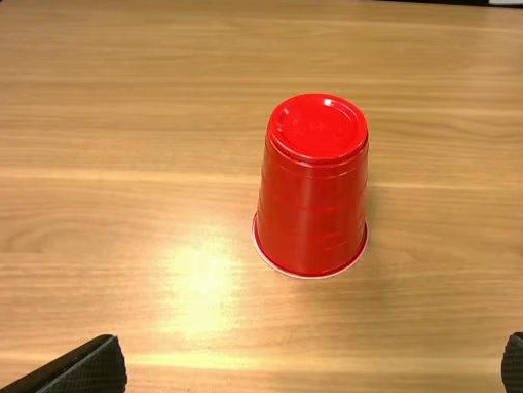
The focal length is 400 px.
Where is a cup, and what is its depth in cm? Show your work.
Pixel: (309, 231)
Opposite edges: (310, 94), (310, 277)
Apparent span = 277 - 94 = 183 px
Actual span ≈ 13.4 cm
Depth = focal length * actual span / apparent span = 400 * 13.4 / 183 = 29.3 cm
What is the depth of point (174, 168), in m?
0.370
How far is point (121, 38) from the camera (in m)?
0.490
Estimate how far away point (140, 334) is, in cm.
27.9
